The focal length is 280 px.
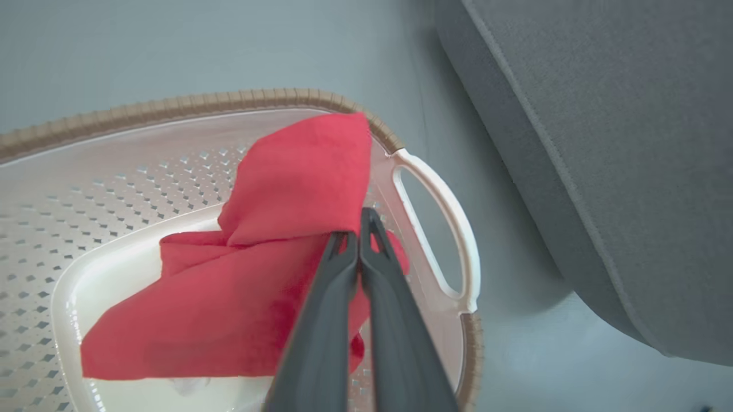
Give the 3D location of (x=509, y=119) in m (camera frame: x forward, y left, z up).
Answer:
(0.331, -0.171, 0.094)

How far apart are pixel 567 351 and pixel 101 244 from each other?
22.72 inches

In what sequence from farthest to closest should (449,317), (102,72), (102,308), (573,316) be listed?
(573,316) → (102,72) → (102,308) → (449,317)

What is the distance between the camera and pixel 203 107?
15.7 centimetres

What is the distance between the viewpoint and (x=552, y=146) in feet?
0.95

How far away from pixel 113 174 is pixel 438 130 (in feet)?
1.24

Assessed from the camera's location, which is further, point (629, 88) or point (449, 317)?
point (629, 88)

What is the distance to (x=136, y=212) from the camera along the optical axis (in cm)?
21.6

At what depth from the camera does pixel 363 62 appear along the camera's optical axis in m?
0.41

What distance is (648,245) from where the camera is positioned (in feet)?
0.80

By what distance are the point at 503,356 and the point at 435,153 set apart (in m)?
0.29

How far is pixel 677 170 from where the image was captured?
21.0 cm

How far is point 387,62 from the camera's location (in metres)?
0.42

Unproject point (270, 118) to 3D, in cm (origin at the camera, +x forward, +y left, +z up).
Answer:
(18.3, 6.3, 5.3)

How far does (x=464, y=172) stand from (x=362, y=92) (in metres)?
0.19

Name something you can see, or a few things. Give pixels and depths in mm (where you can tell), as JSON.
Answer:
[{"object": "basket", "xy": [172, 106], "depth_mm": 149}, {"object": "red clothing", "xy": [298, 183]}]

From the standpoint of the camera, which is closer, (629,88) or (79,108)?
(629,88)

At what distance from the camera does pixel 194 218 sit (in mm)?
259
